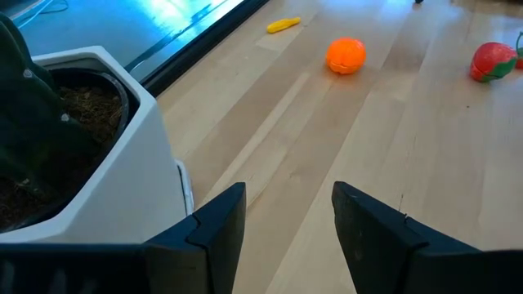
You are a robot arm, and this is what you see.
- relative position of the dimpled orange ball at (x=346, y=55) wrt fingertips in gripper coords
Answer in meters. Format: JSON Use signs: + is right and up and forward.
- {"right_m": 0.10, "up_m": 0.05, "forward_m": 0.27}
- How much approach distance remains between the fingertips and the white pot at (x=133, y=199)? Answer in meters. Format: JSON
- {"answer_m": 0.03}
- how much do we translate the arm in the plane perpendicular to the gripper's axis to target the white pot at (x=133, y=199)
Answer in meters. Format: JSON Positive means right and up.
- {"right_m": -0.08, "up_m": -0.02}
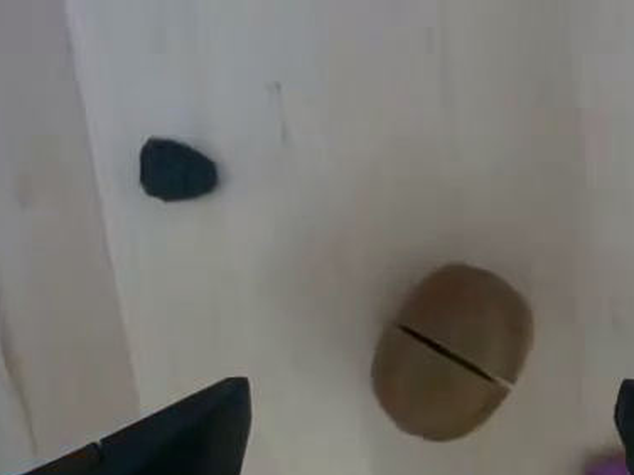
- How much approach distance remains between the fingertips and the brown kiwi at (x=456, y=342)? Answer in meters. Format: JSON
- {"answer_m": 0.07}
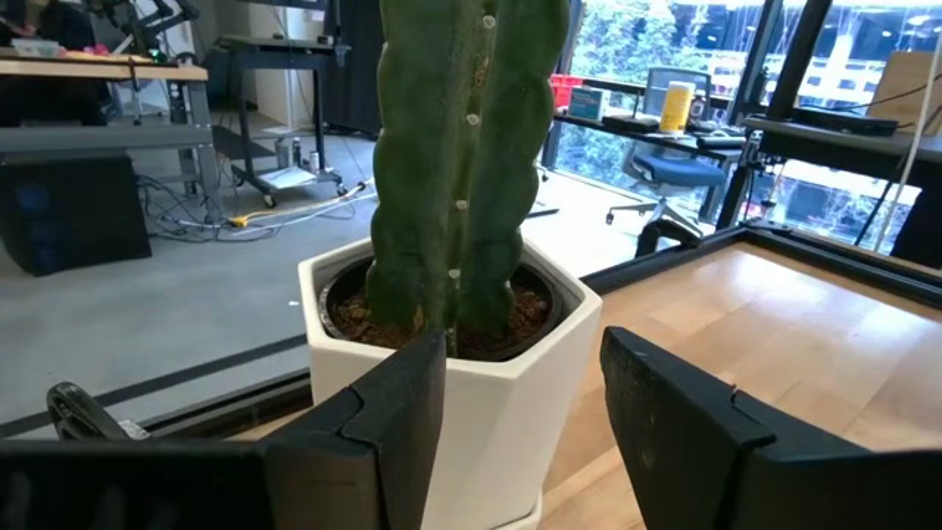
- How much approach distance remains between the fingertips and the white pot at (x=508, y=398)? Answer in meters. Format: JSON
- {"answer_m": 0.05}
